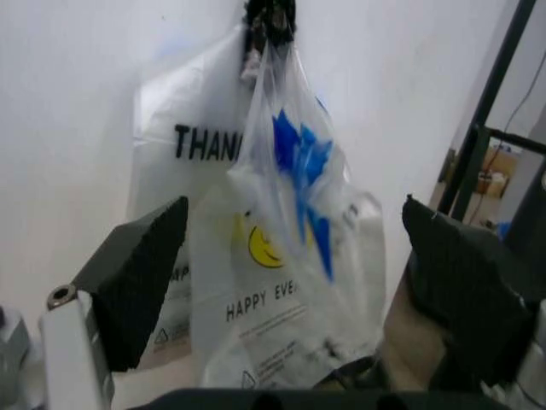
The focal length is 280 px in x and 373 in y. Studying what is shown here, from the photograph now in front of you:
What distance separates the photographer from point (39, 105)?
0.306 metres

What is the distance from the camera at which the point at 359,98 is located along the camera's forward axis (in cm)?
48.4

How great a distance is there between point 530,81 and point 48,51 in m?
1.230

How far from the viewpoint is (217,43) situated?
0.327 m

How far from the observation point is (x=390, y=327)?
3.270ft

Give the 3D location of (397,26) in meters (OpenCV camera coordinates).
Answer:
(0.213, -0.230, 0.466)

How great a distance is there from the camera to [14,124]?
30.3cm

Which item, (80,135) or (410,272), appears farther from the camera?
(410,272)

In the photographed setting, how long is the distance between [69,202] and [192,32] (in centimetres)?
22.4

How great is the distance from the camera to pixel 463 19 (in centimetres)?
51.9

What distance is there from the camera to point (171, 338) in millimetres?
389

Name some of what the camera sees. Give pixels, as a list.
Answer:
- bag (273, 255)

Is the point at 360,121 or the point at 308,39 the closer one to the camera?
the point at 308,39

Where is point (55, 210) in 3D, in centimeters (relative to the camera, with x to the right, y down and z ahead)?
(-27.1, 0.2, 34.5)

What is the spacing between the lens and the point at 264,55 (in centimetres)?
35.3

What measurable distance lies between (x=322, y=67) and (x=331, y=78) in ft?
0.073

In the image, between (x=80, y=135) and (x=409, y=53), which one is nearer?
(x=80, y=135)

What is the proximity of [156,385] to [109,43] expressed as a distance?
42.0 cm
